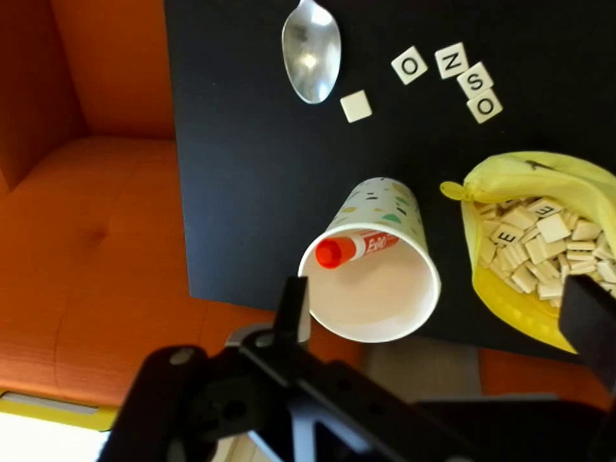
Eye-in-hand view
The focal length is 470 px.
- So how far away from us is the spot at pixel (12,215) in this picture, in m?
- Close to 0.743 meters.
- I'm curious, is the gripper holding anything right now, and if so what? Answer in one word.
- Nothing
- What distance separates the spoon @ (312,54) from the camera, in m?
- I'd estimate 0.322 meters.
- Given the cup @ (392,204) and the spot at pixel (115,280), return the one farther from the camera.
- The farther one is the spot at pixel (115,280).
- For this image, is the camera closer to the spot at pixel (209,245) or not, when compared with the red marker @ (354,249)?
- No.
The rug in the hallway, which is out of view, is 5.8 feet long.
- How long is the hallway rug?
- The hallway rug is 5.8 feet long.
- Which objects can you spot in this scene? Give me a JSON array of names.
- ["spoon", "letter tiles", "patterned paper cup", "red marker", "yellow bag of tiles"]
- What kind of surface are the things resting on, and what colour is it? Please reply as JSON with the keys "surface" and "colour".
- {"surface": "table", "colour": "black"}
